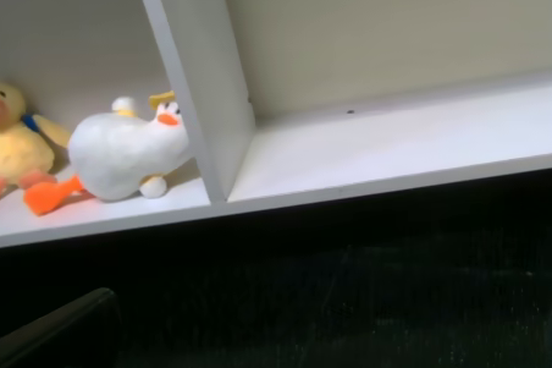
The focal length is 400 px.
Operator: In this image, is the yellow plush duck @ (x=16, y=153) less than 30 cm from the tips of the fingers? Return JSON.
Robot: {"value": false}
